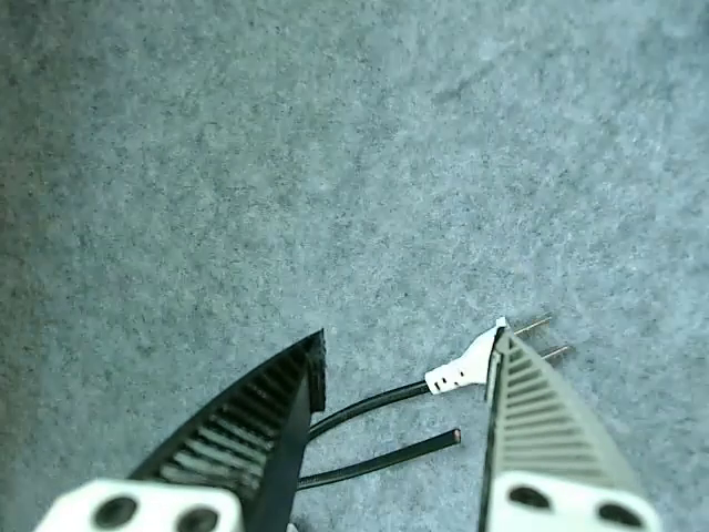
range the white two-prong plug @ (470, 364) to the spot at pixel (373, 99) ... 0.11 m
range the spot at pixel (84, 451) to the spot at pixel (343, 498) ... 0.15 m
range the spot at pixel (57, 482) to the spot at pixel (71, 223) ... 0.16 m
